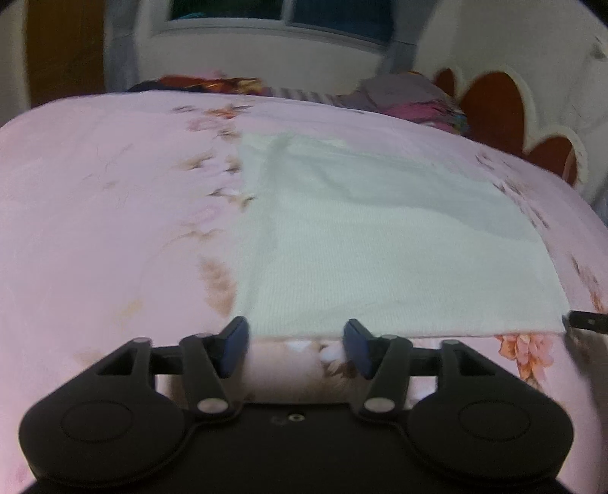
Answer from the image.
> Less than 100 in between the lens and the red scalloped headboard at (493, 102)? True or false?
True
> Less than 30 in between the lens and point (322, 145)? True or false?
True
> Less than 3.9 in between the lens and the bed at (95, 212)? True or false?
False
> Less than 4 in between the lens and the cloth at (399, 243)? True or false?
False
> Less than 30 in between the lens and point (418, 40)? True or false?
False
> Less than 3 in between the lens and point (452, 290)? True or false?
False
